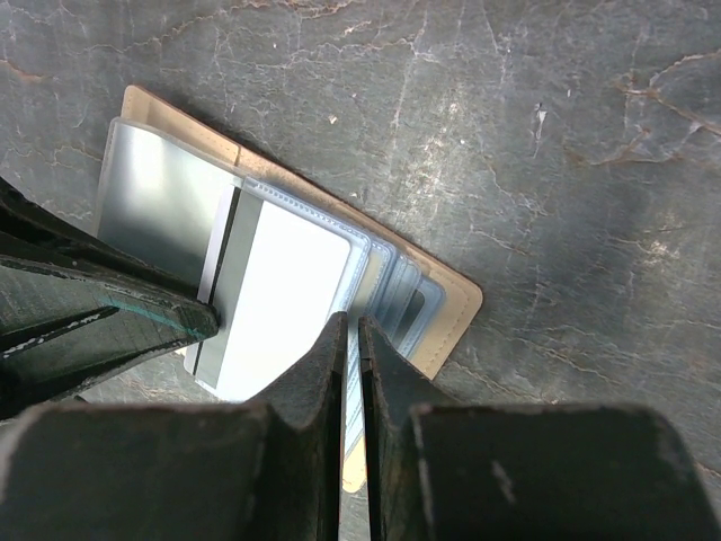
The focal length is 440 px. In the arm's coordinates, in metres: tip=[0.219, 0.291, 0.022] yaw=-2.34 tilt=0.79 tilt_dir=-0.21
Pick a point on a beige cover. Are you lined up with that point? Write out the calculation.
Beige cover: at (143, 107)
Going straight down, the gripper lands at: (369, 313)
Gap right in the picture ≈ -0.095 m
Gap up in the picture ≈ 0.075 m
Picture right, in the arm's axes = (cos(yaw), sin(yaw)) = (cos(-2.34), sin(-2.34)) = (-0.696, -0.718)
Picture up, in the arm's axes = (-sin(yaw), cos(yaw)) = (0.718, -0.696)
Move = gap right × picture right + gap up × picture up = -0.095 × (-0.696, -0.718) + 0.075 × (0.718, -0.696) = (0.120, 0.016) m
Target = tip + move = (0.219, 0.291) + (0.120, 0.016) = (0.339, 0.307) m
Length of the move = √(0.120² + 0.016²) = 0.121 m
Lined up (within 0.02 m)? 0.121 ≥ 0.02, so no
